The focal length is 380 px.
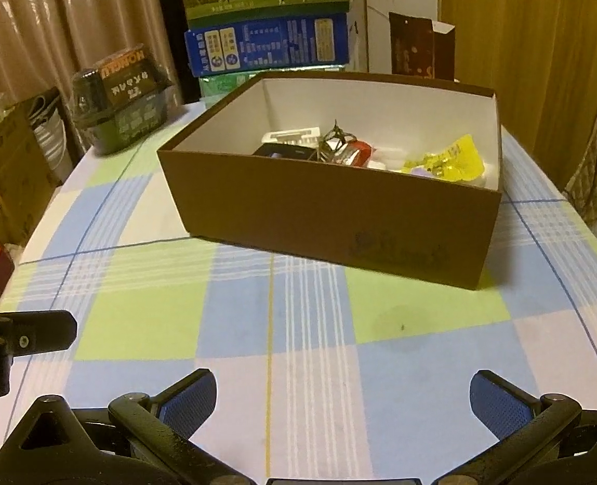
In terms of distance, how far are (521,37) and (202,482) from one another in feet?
3.324

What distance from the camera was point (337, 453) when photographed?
10.57 inches

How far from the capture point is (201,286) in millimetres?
429

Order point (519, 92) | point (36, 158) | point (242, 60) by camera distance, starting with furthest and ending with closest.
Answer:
point (36, 158) → point (519, 92) → point (242, 60)

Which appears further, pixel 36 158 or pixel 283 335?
pixel 36 158

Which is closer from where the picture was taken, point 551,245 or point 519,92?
point 551,245

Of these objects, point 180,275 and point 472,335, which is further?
point 180,275

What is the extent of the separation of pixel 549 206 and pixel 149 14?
5.277 feet

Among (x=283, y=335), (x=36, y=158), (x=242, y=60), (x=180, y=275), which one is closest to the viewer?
(x=283, y=335)

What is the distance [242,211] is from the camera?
16.75 inches

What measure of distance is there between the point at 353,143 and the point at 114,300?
0.382 meters

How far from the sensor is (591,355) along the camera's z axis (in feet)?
0.929

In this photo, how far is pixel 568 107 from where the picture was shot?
2.795ft

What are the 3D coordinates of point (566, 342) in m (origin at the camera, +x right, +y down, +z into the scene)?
(0.257, 0.092, 0.301)

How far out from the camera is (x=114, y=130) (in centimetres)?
68.2

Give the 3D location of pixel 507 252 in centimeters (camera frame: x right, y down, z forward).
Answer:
(24.0, 0.8, 40.1)

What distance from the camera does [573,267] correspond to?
0.366m

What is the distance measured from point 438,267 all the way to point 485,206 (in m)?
0.091

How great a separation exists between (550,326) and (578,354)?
0.138 ft

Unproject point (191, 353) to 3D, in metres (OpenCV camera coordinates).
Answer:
(-0.107, 0.106, 0.361)

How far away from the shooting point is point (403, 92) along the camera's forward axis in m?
0.516

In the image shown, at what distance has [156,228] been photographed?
1.712 feet

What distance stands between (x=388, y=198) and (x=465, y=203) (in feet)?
0.225
